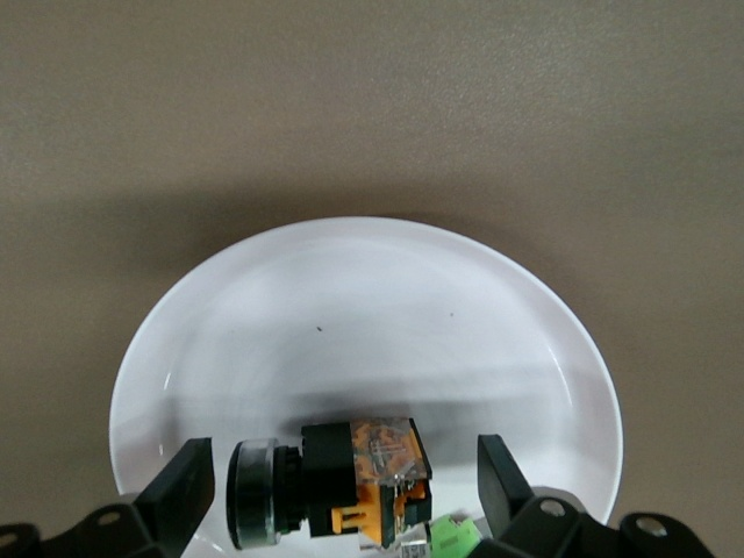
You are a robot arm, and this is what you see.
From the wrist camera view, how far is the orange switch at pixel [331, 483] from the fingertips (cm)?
1.8
